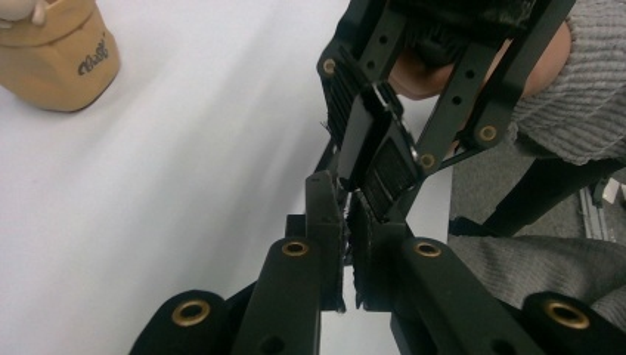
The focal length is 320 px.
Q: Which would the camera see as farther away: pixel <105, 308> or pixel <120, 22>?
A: pixel <120, 22>
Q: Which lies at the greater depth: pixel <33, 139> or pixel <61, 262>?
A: pixel <33, 139>
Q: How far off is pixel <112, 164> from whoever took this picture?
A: 23.4 cm
